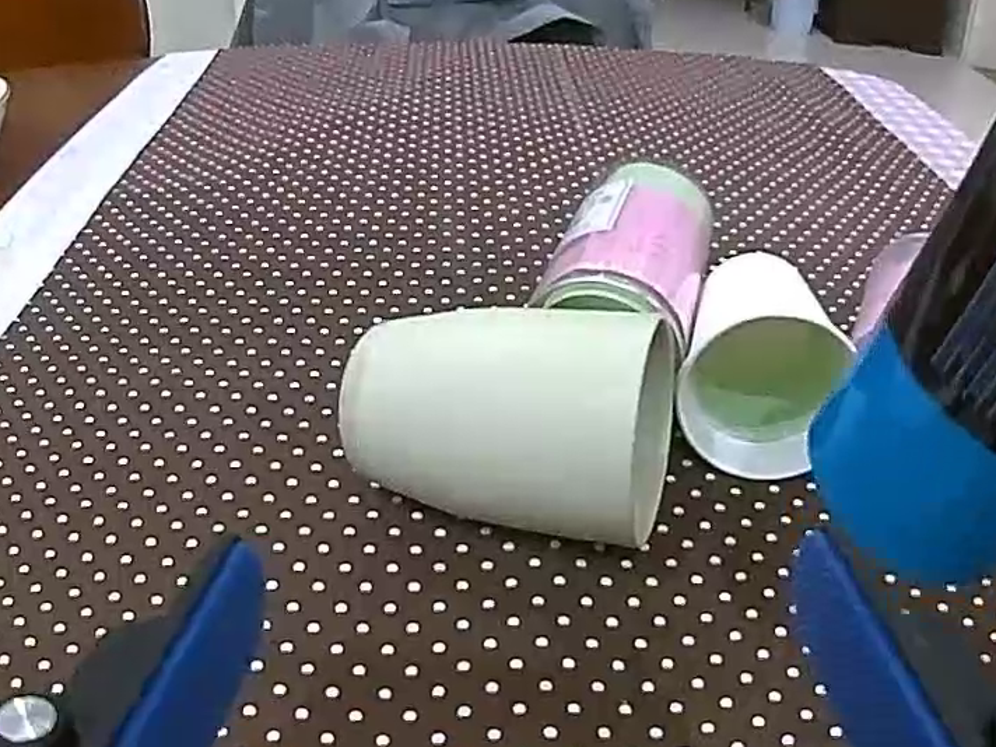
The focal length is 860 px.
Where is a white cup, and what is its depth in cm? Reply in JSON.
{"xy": [536, 421], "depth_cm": 26.1}
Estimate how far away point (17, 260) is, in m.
0.445
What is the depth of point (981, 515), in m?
0.165
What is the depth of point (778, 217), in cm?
52.5
